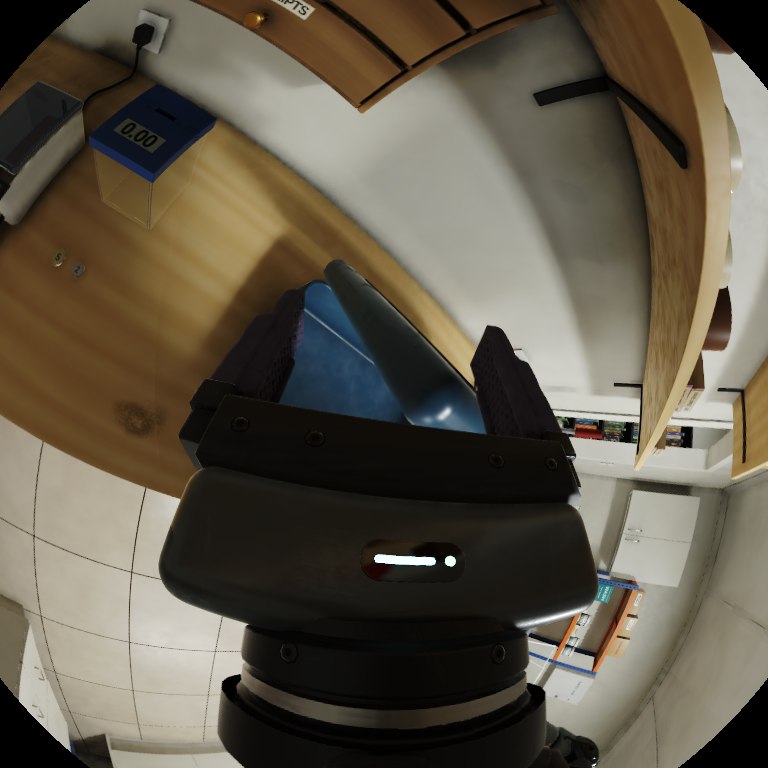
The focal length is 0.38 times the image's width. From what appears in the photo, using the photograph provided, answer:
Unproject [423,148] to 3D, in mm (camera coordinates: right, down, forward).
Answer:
(61, -364, 345)

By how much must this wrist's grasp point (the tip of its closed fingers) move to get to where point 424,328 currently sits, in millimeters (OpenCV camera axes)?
(97, -111, 571)

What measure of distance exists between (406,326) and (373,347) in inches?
1.03

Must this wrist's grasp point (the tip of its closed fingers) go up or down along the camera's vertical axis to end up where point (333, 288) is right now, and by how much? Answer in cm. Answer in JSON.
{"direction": "up", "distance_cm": 7.8}

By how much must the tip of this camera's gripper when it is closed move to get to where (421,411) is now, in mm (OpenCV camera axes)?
(14, 43, -5)

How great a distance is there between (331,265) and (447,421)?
0.286 meters

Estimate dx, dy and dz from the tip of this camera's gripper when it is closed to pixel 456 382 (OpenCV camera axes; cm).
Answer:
(3.2, 2.8, -0.4)

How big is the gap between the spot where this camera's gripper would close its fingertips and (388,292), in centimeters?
51.2

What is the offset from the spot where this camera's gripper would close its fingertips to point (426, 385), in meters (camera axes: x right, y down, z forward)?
(0.016, 0.030, -0.005)

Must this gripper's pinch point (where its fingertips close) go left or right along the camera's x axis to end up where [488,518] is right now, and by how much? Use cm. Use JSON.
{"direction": "right", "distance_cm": 1.6}

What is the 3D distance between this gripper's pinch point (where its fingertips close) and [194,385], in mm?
361

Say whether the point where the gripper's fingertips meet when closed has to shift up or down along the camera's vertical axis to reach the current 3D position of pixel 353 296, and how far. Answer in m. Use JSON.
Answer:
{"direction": "up", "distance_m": 0.049}

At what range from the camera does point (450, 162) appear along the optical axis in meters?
0.356

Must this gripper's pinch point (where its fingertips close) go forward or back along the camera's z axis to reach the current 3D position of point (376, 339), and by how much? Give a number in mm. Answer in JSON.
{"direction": "forward", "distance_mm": 43}

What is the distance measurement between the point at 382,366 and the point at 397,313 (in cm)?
5.7

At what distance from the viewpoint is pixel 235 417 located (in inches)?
2.42

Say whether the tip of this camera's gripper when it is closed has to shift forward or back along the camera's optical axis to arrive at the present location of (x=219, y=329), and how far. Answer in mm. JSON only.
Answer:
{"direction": "forward", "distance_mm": 242}

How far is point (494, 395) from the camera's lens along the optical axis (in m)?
0.127

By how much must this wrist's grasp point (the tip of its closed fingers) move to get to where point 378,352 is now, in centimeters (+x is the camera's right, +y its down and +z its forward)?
(-0.9, 0.9, 3.6)

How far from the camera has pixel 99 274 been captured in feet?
0.816
